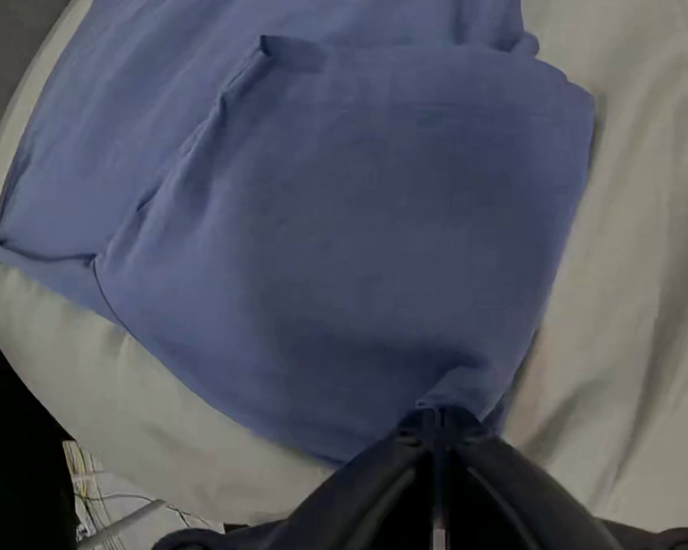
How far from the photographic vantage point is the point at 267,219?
14.4 centimetres

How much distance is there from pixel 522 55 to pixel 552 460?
0.539ft

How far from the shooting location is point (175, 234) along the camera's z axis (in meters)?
0.162

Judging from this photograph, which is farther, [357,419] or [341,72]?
[341,72]

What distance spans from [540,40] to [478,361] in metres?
0.141

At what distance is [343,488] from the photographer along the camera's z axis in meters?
0.071

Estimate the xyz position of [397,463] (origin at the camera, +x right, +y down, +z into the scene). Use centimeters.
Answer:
(1.1, 4.6, 7.8)

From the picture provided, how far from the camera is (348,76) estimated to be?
0.143 meters

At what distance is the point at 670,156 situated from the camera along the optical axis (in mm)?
91

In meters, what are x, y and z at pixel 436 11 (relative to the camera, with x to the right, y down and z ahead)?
(0.038, -0.130, 0.138)

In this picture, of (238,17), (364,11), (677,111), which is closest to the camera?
(677,111)

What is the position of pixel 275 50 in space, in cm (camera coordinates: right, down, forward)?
(-4.1, -11.3, 15.9)

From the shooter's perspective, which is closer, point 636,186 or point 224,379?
point 636,186

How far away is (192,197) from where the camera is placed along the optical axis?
161 millimetres

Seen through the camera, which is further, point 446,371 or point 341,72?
point 341,72

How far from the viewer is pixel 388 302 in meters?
0.121

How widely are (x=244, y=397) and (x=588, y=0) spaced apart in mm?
245

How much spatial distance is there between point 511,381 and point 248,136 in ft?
0.498

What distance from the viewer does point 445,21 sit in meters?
0.136

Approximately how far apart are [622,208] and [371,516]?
0.418 ft

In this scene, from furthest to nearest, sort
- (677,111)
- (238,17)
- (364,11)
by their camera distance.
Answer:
(238,17), (364,11), (677,111)

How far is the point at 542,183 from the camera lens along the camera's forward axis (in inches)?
4.24

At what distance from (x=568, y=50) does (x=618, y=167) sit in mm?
60
